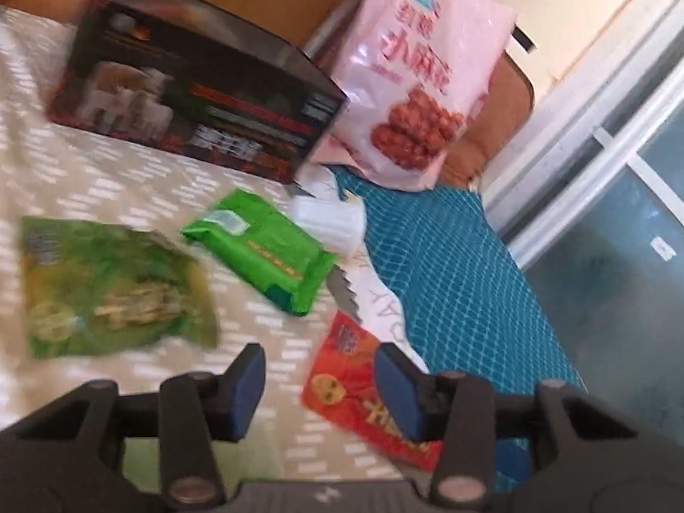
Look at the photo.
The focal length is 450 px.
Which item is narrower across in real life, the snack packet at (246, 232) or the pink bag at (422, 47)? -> The snack packet
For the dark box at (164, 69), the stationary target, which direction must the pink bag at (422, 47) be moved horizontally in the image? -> Left
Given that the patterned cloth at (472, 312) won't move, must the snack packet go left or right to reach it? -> Right
